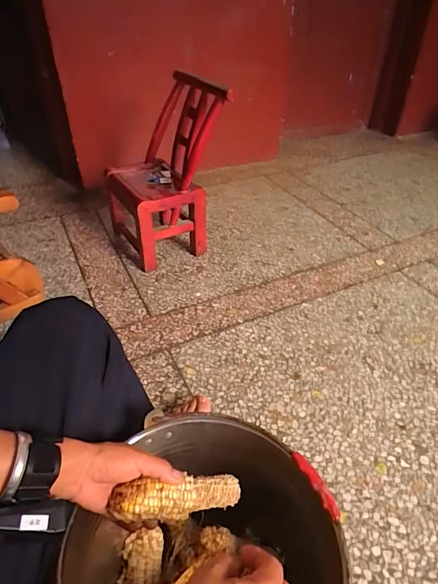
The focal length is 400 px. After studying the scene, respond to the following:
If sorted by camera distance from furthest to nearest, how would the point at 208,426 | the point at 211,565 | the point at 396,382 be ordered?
the point at 396,382, the point at 208,426, the point at 211,565

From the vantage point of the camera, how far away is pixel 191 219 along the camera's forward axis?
1347 mm

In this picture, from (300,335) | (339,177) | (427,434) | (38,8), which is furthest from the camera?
(339,177)

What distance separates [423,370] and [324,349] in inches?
9.92

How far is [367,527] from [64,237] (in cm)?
132.6

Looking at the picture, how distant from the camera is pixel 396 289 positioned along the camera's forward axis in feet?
4.262

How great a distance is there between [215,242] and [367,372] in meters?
0.726

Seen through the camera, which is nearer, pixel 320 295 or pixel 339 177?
pixel 320 295

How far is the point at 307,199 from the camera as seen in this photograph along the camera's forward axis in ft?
5.990

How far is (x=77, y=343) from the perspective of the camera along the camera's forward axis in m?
0.522

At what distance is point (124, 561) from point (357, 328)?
32.64 inches

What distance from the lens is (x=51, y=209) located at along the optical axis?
1665 mm

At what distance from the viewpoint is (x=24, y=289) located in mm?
1048

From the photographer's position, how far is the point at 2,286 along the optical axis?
981mm

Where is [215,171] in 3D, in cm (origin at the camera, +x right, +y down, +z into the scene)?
(-1.4, -54.4, 182.3)

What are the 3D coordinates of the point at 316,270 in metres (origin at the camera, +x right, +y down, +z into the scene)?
(0.331, -0.074, 1.369)

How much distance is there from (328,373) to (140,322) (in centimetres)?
54.6

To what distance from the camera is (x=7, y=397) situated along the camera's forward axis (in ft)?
1.500

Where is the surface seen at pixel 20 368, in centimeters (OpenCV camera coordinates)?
(-23.3, 9.1, 47.5)

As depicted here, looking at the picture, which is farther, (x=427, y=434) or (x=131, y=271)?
(x=131, y=271)

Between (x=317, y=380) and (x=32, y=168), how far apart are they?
1661mm

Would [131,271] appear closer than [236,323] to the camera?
No

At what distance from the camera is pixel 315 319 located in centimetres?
120.8
